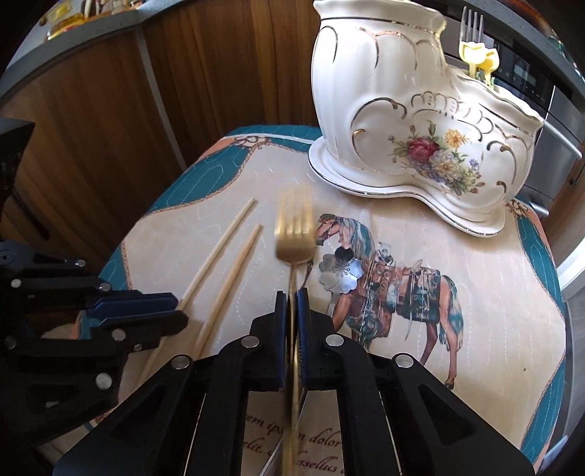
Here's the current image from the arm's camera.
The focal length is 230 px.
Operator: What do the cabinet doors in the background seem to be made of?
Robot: Wood
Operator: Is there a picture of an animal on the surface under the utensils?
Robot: Yes, a decorated four-legged animal is pictured on it.
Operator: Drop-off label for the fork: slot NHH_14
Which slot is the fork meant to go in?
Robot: Slot NHH_14
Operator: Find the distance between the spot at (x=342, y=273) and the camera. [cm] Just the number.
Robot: 13.6
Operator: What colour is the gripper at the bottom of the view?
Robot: Black
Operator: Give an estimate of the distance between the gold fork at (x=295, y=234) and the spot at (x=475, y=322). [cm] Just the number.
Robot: 14.1
